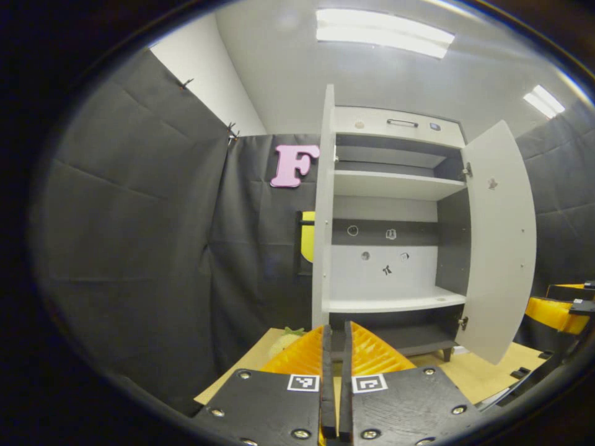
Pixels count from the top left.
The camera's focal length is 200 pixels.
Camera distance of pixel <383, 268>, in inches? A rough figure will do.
31in
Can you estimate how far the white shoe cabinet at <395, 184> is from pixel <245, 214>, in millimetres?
852mm
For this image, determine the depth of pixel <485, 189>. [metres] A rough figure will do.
0.40m
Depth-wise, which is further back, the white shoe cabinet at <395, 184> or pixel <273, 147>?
Pixel <273, 147>
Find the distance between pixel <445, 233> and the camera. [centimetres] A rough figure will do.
67cm
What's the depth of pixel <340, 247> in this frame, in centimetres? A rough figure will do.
83cm
